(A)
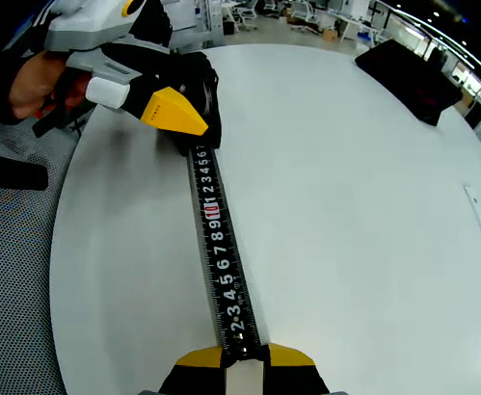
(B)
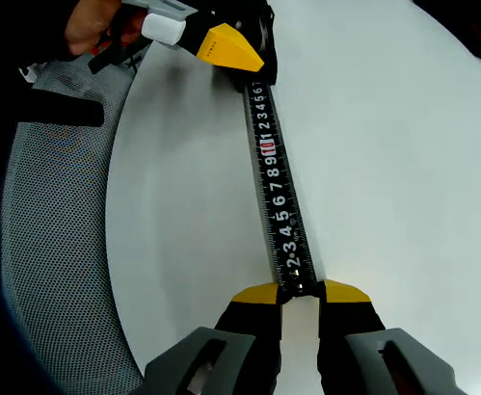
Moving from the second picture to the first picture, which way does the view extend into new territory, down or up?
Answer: up
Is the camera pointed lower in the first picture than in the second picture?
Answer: no
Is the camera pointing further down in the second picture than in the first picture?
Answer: yes
